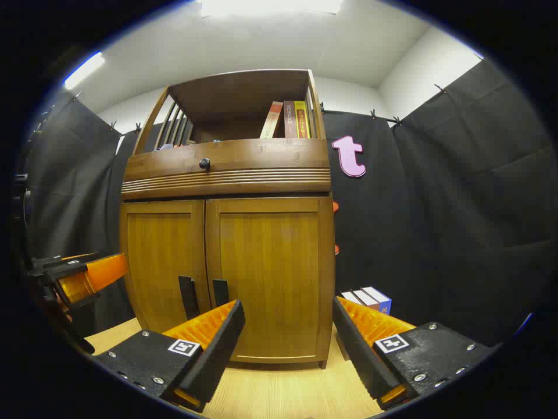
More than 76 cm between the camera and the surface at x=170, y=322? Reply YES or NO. NO.
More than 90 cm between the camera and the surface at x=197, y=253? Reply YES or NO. NO.
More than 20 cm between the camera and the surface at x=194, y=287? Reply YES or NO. YES.
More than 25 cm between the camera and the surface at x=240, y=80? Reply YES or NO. YES.
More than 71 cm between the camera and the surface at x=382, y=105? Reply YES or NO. YES.
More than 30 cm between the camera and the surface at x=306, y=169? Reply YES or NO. YES.
